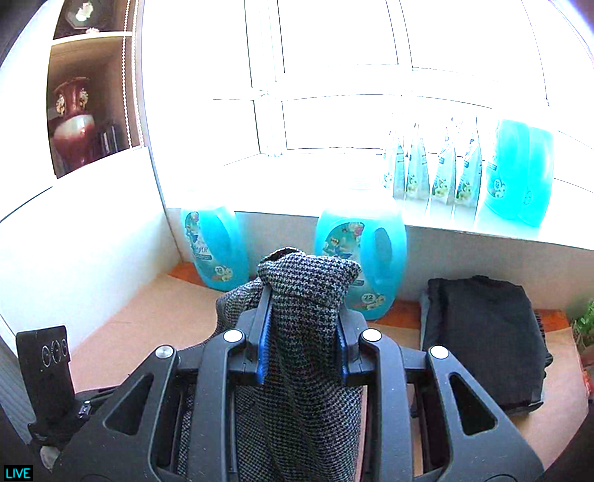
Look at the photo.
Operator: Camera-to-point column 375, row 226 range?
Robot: ~32.4 cm.
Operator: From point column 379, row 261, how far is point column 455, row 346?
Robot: ~18.2 cm.
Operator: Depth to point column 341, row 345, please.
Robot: ~7.5 cm.
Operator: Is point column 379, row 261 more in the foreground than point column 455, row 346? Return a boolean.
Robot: False
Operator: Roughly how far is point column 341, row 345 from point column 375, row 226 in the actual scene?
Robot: ~27.3 cm.
